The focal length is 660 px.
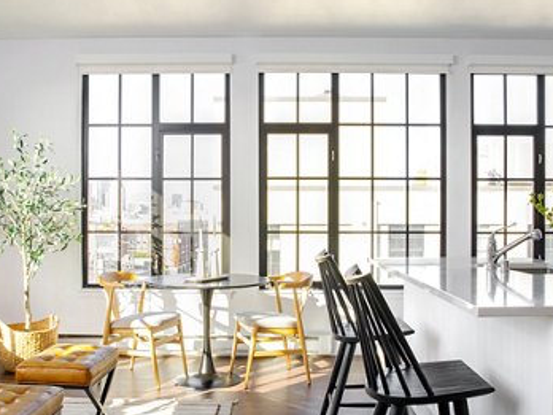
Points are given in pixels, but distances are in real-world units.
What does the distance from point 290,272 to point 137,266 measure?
1491mm

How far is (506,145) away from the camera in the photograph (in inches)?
253

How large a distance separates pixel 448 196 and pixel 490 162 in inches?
21.2

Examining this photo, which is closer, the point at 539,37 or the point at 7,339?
the point at 7,339

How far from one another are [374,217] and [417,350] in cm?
242

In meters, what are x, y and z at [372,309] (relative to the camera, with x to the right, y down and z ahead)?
(0.35, 0.37, 2.37)

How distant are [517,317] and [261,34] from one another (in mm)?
4411

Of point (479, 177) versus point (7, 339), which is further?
point (479, 177)

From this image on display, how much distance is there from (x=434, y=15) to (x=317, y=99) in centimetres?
131

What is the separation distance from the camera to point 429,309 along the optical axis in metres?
3.75

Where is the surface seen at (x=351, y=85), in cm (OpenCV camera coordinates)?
(72, -116, 635)

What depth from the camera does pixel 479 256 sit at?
20.7 ft

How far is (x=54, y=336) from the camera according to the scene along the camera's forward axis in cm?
527

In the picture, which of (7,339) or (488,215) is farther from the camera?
(488,215)

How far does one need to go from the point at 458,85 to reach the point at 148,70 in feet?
9.55

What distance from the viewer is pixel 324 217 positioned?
6291mm

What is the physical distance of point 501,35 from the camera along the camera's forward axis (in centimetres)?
623

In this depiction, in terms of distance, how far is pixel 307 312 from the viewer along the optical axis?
6080 mm

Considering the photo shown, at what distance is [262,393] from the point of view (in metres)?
4.56

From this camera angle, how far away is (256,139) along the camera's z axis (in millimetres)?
6208

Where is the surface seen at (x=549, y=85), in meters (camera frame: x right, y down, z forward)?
(2.61, -1.17, 6.47)
